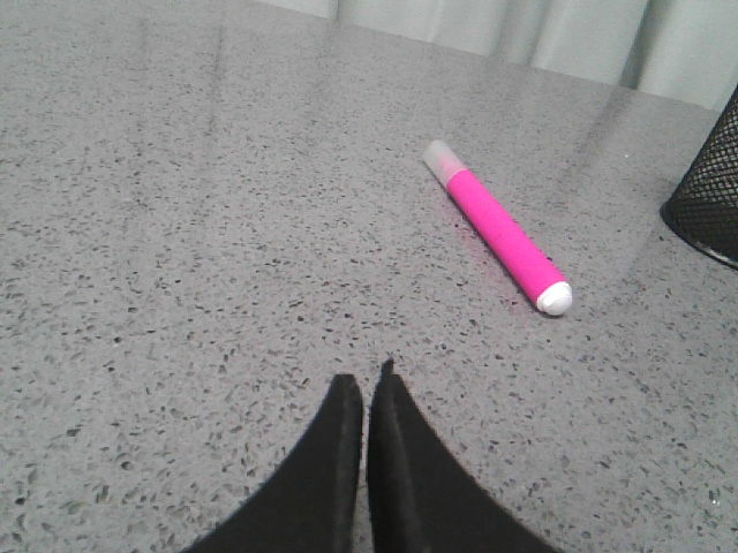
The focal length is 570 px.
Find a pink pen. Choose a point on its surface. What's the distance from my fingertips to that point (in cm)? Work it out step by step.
Where the fingertips would meet: pixel (367, 415), depth ≈ 11.6 cm
Pink pen: pixel (497, 227), depth ≈ 26.0 cm
Ahead = object depth − fingertip depth = 26.0 − 11.6 = 14.4 cm
Right of the fingertips ≈ 5.9 cm
Down from the fingertips ≈ -4.5 cm
Straight-line distance = √(ahead² + right² + down²) = √(14.4² + 5.9² + (-4.5)²) = 16.2 cm
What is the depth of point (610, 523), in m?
0.158
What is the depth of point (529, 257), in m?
0.240
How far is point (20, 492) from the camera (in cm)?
13.2
